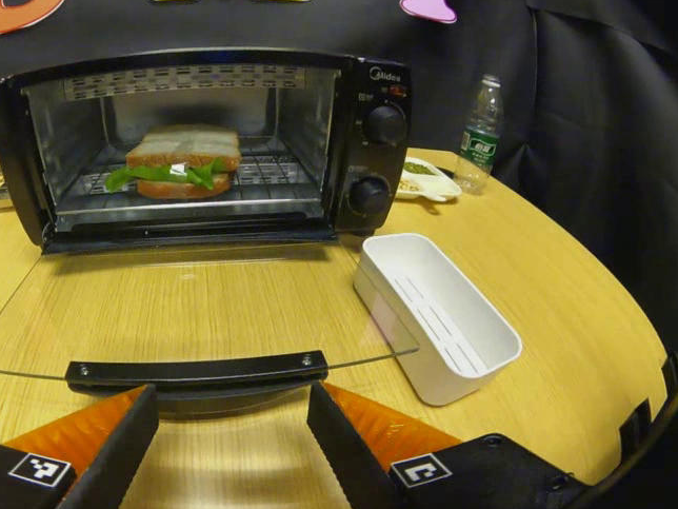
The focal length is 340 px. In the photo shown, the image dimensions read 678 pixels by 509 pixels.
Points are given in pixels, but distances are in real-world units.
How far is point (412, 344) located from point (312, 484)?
0.107 meters

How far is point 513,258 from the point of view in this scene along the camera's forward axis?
1.170 feet

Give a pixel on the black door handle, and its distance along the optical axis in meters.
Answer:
[196,373], 0.142 meters

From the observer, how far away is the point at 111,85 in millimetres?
171

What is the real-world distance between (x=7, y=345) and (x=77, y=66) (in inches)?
9.23

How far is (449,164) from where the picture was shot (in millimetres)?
591

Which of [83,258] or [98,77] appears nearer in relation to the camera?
[98,77]

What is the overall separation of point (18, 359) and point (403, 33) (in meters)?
0.867

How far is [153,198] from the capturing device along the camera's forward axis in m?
0.258

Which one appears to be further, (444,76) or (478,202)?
(444,76)

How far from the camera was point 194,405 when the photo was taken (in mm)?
139

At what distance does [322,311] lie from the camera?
0.250 m

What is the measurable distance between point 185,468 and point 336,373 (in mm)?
113

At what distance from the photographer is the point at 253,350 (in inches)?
8.21

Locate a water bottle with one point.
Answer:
(480, 135)

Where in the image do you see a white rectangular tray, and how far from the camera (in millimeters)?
(438, 315), 251 millimeters

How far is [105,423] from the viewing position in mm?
84

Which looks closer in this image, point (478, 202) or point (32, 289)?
point (32, 289)

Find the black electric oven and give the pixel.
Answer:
(201, 147)

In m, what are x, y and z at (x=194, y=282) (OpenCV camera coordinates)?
(-0.112, 0.026, 0.245)

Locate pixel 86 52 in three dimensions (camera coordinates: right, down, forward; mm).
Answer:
(-419, -433, 374)
